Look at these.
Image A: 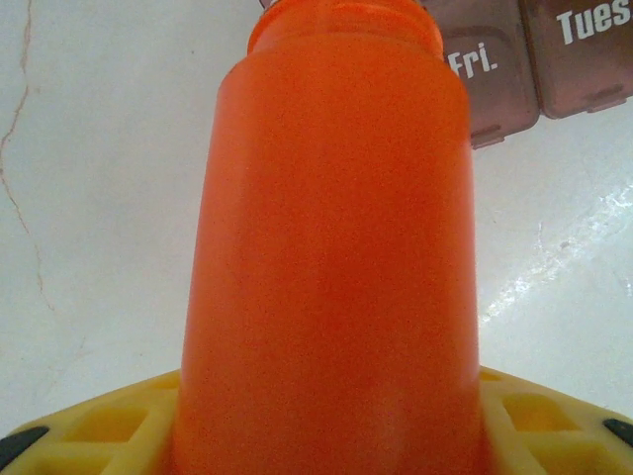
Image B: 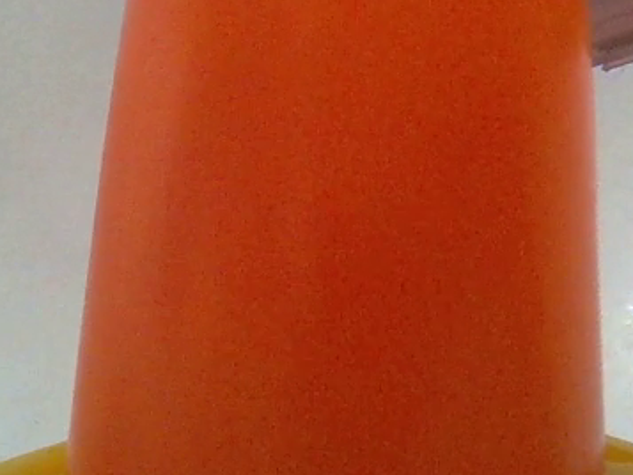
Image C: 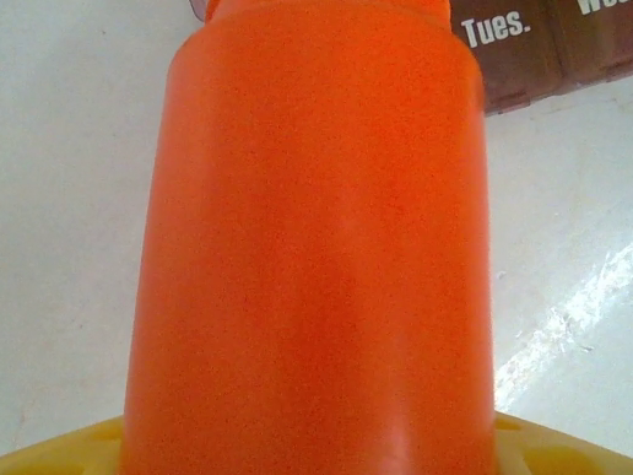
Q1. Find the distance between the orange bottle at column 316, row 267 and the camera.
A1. 0.055 m

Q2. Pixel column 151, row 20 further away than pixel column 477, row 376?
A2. yes

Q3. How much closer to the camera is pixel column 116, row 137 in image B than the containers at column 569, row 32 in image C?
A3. 0.056 m

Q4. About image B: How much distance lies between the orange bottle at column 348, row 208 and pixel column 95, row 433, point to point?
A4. 0.030 m

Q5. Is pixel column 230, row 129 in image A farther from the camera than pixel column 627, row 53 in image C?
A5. no

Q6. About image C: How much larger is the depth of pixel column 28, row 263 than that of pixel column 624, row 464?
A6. 0.078 m

